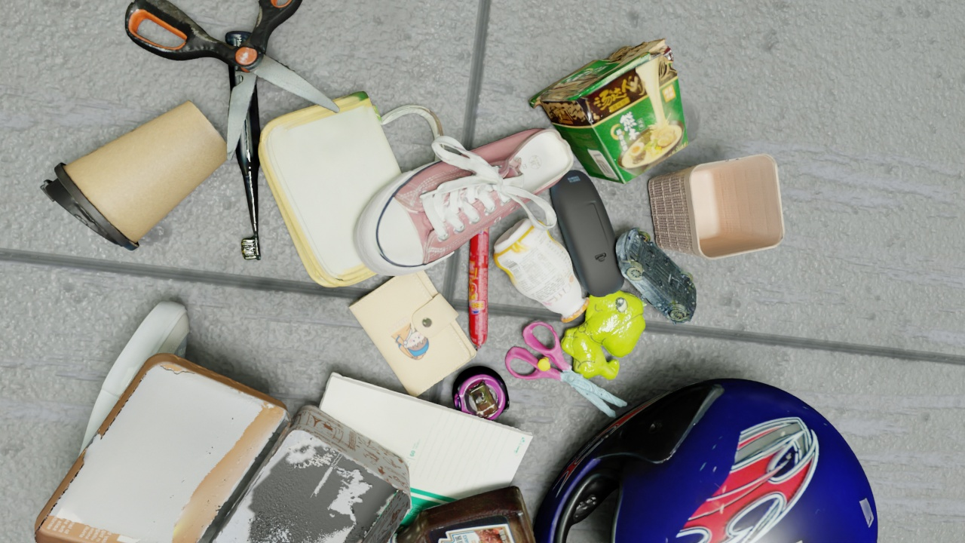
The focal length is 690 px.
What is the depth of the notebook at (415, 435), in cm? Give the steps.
Edge pixels: (320, 402), (520, 464)
Physical size across the view ≈ 21.1 cm
Apparent size = √((520 - 320)² + (464 - 402)²) = 209 px
Distance = focal length · physical size / apparent size = 690 · 21.1 / 209 = 69.7 cm
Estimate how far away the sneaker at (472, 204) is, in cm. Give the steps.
Edge pixels: (354, 229), (573, 157)
Physical size across the view ≈ 21.3 cm
Apparent size = √((573 - 354)² + (229 - 157)²) = 231 px
Distance = focal length · physical size / apparent size = 690 · 21.3 / 231 = 63.6 cm
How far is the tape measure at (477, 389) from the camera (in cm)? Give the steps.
Edge pixels: (452, 393), (508, 393)
Physical size across the view ≈ 5.7 cm
Apparent size = 508 - 452 = 56 px
Distance = focal length · physical size / apparent size = 690 · 5.7 / 56 = 70.2 cm
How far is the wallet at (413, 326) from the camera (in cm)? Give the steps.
Edge pixels: (383, 283), (447, 376)
Physical size across the view ≈ 11.4 cm
Apparent size = √((447 - 383)² + (376 - 283)²) = 113 px
Distance = focal length · physical size / apparent size = 690 · 11.4 / 113 = 69.6 cm
